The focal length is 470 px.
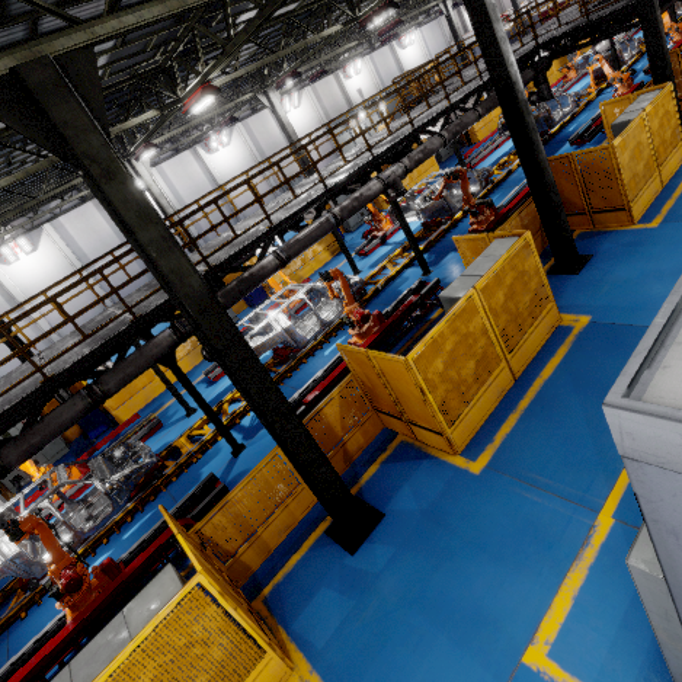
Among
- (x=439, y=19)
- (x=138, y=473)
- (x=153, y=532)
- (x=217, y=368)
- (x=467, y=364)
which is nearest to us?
(x=467, y=364)

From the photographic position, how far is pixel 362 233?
821 inches

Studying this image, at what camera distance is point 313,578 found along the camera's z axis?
8006 millimetres

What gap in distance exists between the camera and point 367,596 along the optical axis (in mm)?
7265

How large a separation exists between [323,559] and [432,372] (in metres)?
3.60

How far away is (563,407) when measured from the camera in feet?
26.7

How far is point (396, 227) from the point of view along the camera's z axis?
65.5 feet

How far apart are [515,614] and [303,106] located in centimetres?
4179

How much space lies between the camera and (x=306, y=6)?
14595 millimetres

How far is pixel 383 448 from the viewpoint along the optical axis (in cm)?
961

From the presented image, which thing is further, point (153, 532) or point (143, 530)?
point (143, 530)

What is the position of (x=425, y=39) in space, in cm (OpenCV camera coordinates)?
(905, -3237, 4654)

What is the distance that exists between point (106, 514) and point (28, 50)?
10.1 meters

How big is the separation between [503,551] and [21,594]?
11.2 metres

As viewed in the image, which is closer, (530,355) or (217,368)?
(530,355)

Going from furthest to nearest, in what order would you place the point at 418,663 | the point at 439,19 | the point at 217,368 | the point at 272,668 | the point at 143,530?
the point at 439,19 > the point at 217,368 > the point at 143,530 > the point at 272,668 > the point at 418,663

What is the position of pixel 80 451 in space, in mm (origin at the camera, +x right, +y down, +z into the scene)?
(-9268, 3819, 17315)

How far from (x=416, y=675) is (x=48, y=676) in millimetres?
7224

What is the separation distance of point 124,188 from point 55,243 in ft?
99.8

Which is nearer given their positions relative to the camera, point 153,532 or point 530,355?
point 530,355

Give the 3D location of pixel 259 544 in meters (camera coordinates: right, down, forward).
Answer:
(-1.44, 3.56, 8.75)

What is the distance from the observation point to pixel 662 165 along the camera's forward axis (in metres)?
12.2

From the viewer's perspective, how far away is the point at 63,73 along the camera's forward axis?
5.11 meters
